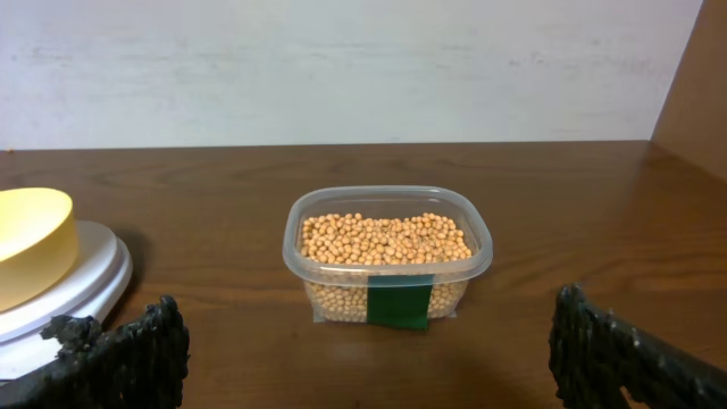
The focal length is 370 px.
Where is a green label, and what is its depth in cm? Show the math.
Pixel: (398, 302)
Opposite edges: (367, 302), (428, 302)
Span in pixels = 428 − 367 = 61 px
Physical span ≈ 4.5 cm
Distance = focal length × physical span ÷ span in pixels = 370 × 4.5 ÷ 61 = 27.3 cm
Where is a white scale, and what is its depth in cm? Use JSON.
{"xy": [84, 295], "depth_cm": 28.3}
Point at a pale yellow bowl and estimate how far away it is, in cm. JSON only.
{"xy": [39, 238], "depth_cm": 25.8}
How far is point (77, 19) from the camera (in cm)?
50.2
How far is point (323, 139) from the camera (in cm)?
61.5
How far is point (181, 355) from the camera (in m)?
0.094
